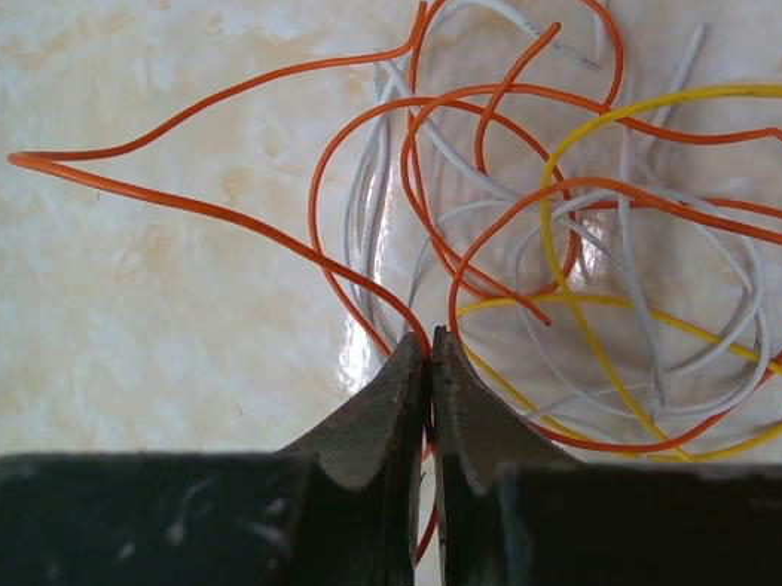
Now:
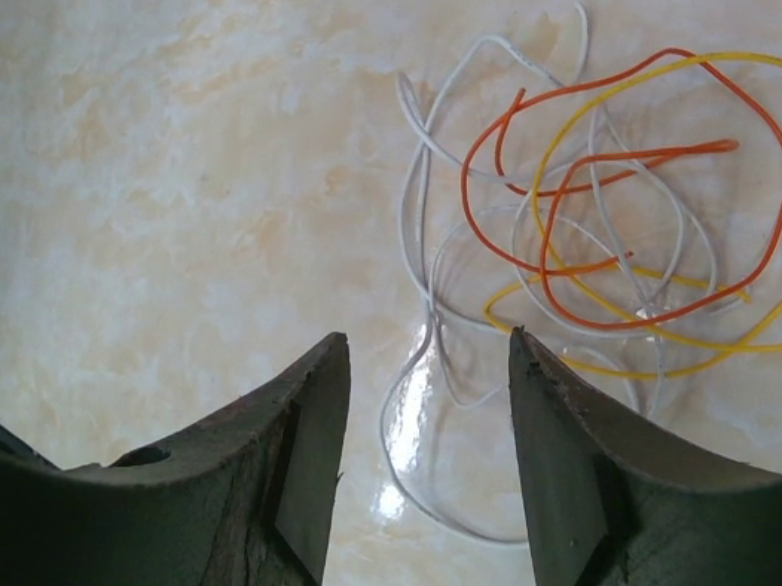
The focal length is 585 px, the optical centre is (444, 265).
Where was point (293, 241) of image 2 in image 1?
[191, 265]
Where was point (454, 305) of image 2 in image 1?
hidden
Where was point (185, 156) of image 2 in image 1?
[35, 144]
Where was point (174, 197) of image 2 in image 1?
[30, 198]
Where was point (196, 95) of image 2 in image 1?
[36, 59]
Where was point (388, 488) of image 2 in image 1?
hidden
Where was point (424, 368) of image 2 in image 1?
hidden
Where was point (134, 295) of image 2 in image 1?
[2, 321]
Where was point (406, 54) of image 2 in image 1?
[313, 11]
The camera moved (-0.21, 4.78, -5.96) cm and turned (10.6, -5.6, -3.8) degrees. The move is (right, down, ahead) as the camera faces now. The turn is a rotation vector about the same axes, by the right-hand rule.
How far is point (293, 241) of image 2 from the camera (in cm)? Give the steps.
In image 1: (191, 265)
Lens distortion: small
With the camera's turn undone = (191, 265) rotated by (-10.6, 5.6, 3.8) degrees = (250, 358)
Parallax in y = 358 − 241 = 117 px
Pixels from centre = 358 − 265 = 93 px
Depth = (focal length × move down − pixels from centre × move ahead) ÷ parallax = (585 × 4.78 − 93 × (-5.96)) ÷ 117 = (2796.3 − (-554.28)) ÷ 117 = 3350.58 ÷ 117 = 28.6 cm
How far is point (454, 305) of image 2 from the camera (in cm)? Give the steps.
In image 1: hidden, so can't triangulate
Estimated depth ≈ 23.9 cm
